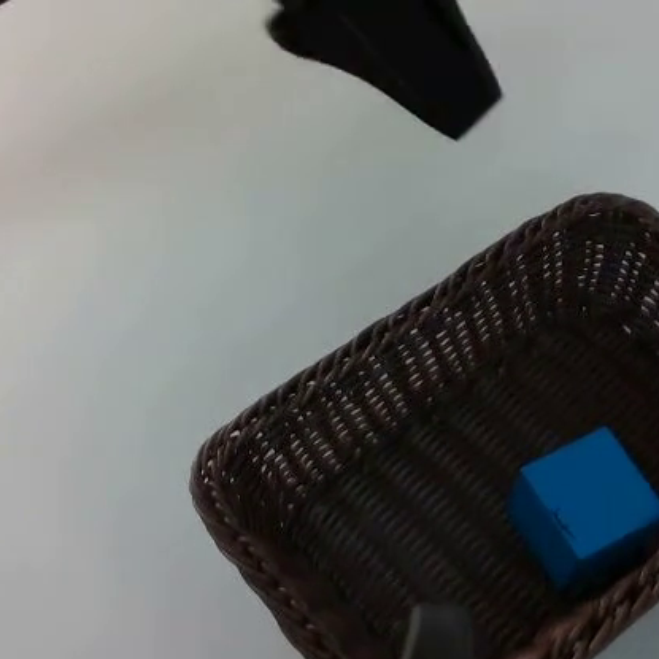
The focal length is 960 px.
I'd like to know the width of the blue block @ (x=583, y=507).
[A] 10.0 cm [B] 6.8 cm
B
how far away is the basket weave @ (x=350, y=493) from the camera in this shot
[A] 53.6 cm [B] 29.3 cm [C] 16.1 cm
A
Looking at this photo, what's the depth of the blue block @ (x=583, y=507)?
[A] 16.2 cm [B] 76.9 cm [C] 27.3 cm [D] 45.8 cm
D
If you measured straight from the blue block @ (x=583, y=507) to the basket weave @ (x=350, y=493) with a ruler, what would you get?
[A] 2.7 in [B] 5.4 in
B
